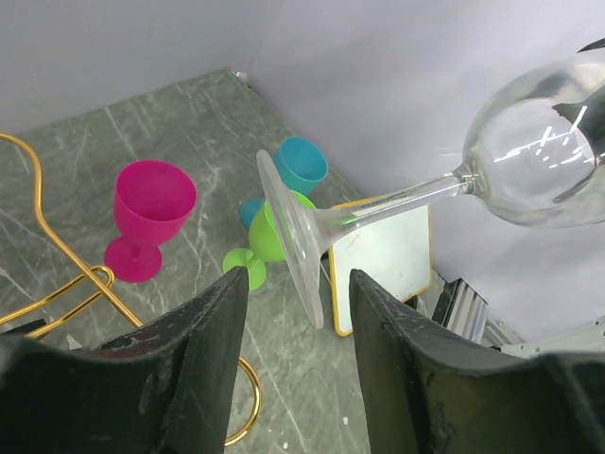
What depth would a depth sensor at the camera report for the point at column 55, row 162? 20.7 inches
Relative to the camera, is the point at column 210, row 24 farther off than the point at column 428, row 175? no
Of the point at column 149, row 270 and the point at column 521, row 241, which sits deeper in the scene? the point at column 521, row 241
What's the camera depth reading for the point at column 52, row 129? 21.7 inches
